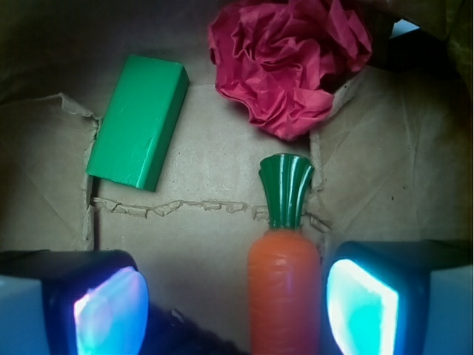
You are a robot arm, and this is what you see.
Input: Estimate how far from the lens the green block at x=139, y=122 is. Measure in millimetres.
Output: Approximately 108 mm
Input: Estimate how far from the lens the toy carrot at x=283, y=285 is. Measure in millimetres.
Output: Approximately 85 mm
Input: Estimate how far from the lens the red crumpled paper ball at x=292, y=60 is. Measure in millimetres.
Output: Approximately 92 mm
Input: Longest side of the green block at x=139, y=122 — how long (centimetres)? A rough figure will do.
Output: Approximately 6 cm
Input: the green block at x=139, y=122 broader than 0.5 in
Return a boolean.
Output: True
